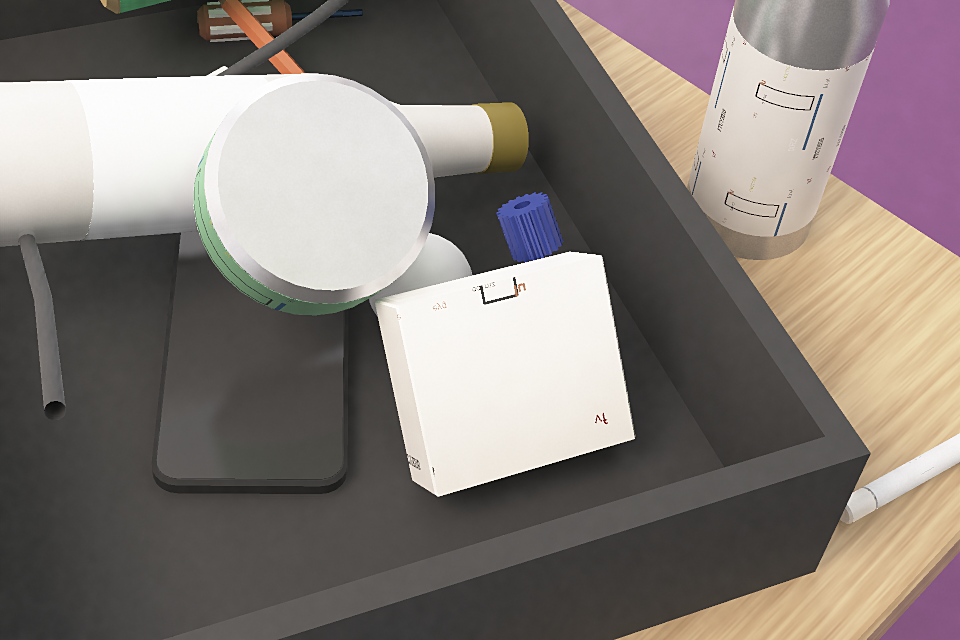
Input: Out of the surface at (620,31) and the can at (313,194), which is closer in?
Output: can at (313,194)
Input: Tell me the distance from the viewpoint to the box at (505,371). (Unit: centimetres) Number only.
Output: 55.3
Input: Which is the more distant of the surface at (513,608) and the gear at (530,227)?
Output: gear at (530,227)
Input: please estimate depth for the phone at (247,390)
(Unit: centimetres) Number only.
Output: 58.7
